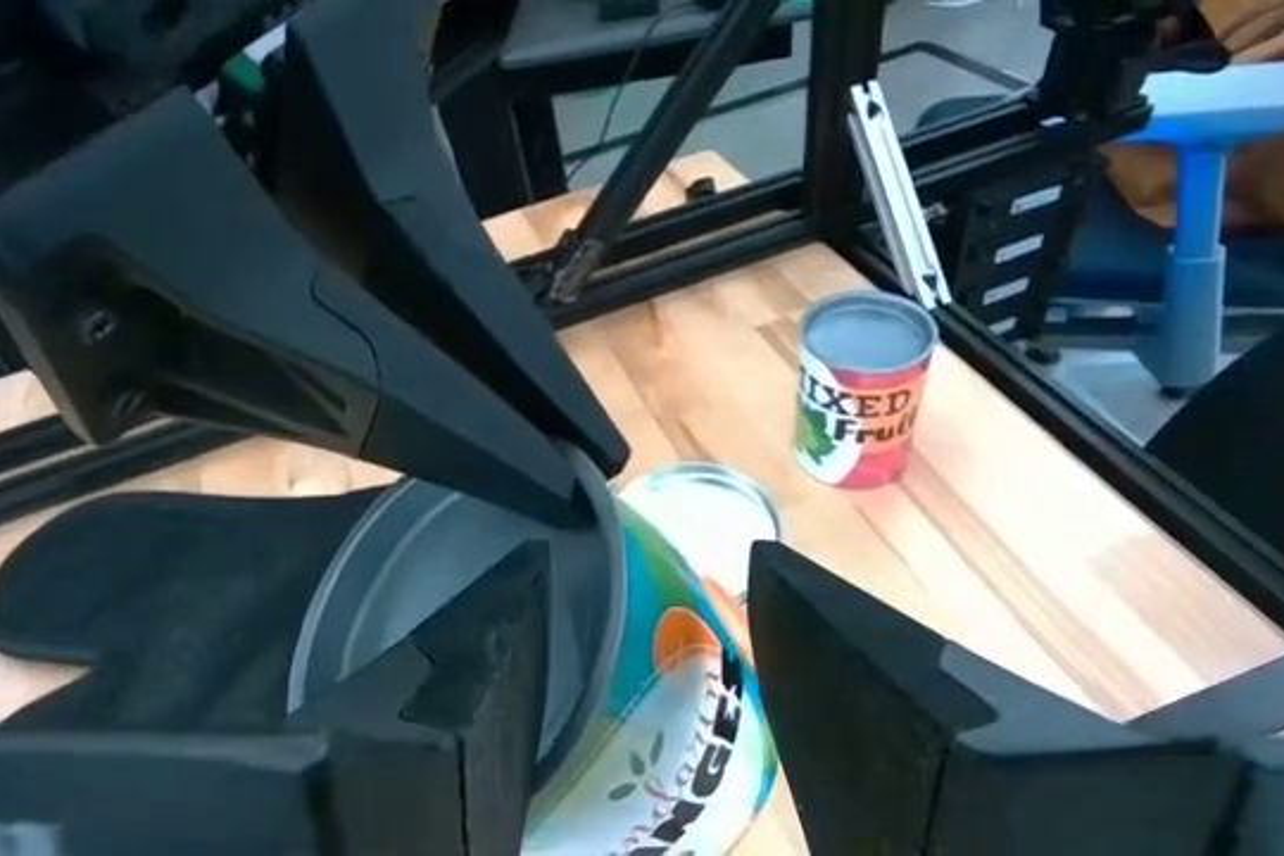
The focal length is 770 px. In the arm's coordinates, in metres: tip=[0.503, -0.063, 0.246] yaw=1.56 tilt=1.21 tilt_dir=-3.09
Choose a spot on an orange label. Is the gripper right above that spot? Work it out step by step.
Orange label: at (640, 655)
Where the gripper would land: (646, 570)
Error right in the picture: about -0.001 m
Error up in the picture: about -0.015 m
Picture right, in the arm's axes = (cos(yaw), sin(yaw)) = (cos(1.56), sin(1.56)) = (0.011, 1.000)
Picture up, in the arm's axes = (-sin(yaw), cos(yaw)) = (-1.000, 0.011)
Move = error right * picture right + error up * picture up = -0.001 * (0.011, 1.000) + (-0.015) * (-1.000, 0.011) = (0.015, -0.001) m
New position = tip + move = (0.503, -0.063) + (0.015, -0.001) = (0.518, -0.064) m
Length of the move = sqrt(0.015^2 + (-0.001)^2) = 0.015 m
Lined up (within 0.02 m)? 0.015 < 0.02, so yes
